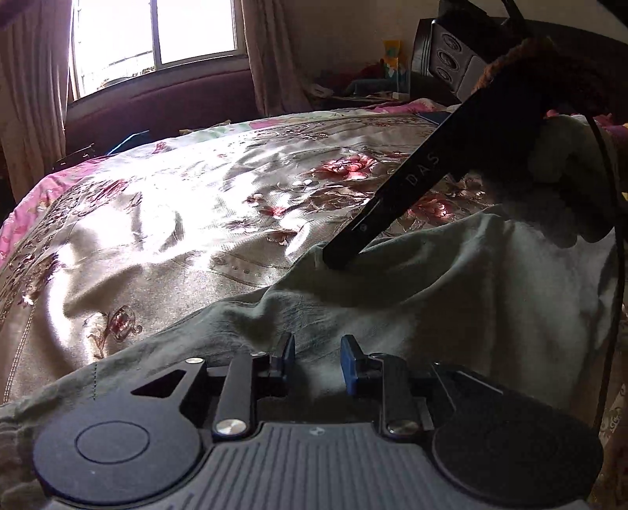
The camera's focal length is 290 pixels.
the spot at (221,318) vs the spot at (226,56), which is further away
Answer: spot at (226,56)
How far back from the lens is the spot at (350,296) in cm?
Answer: 18.0
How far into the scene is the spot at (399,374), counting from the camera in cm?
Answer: 8.6
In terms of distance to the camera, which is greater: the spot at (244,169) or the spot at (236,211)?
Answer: spot at (244,169)
